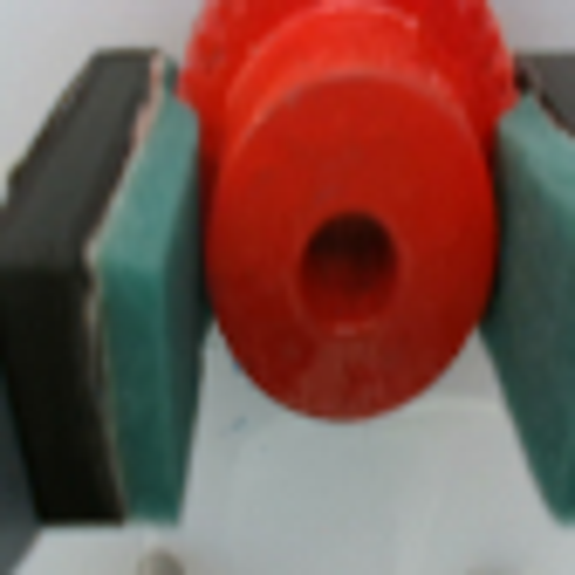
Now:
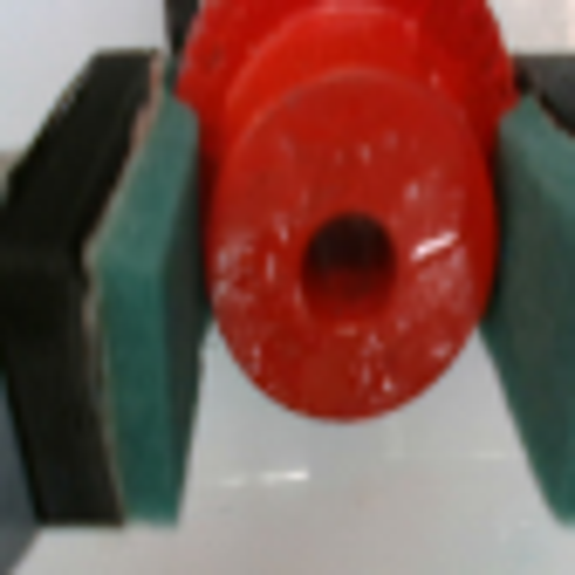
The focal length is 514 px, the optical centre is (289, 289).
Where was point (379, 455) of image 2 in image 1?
out of view
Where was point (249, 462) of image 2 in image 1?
out of view
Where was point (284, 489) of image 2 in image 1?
out of view
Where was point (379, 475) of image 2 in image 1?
out of view
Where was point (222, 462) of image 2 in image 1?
out of view
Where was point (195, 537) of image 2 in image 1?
out of view
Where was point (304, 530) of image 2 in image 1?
out of view
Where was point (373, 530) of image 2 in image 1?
out of view
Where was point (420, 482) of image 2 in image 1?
out of view
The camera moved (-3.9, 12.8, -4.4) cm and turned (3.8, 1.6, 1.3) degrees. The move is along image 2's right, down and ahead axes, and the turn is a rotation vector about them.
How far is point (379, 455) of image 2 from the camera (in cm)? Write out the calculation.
In image 1: out of view, so can't triangulate
Depth by eye ≈ 39.6 cm
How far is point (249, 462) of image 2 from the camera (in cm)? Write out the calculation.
In image 1: out of view, so can't triangulate
Depth by eye ≈ 39.4 cm
